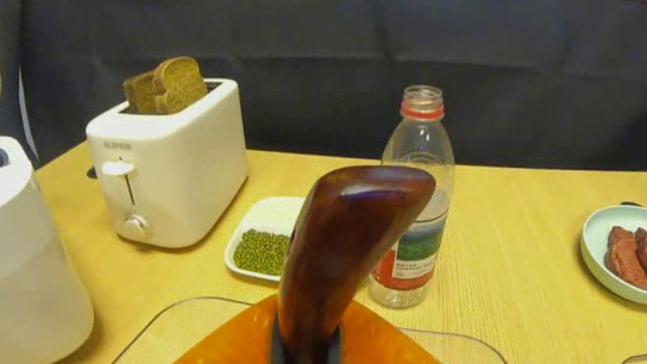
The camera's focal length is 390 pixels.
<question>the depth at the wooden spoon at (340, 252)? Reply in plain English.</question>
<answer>I'd estimate 9 centimeters.</answer>
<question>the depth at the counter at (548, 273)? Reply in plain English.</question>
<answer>I'd estimate 36 centimeters.</answer>
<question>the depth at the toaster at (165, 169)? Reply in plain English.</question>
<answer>I'd estimate 36 centimeters.</answer>
